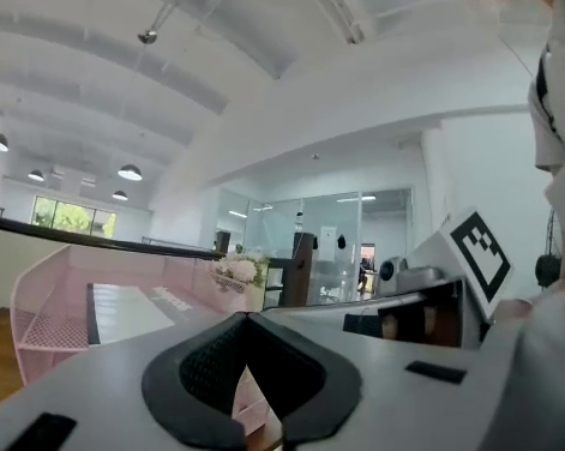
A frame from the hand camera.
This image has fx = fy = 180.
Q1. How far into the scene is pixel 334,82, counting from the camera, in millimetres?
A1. 1680 mm.

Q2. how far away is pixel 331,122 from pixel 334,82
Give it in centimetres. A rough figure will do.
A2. 55 cm.

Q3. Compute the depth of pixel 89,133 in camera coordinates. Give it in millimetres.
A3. 2585 mm.

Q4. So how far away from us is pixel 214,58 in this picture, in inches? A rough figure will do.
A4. 76 in.

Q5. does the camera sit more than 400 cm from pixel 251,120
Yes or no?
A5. No.

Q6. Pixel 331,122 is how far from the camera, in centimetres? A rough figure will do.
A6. 167 cm.

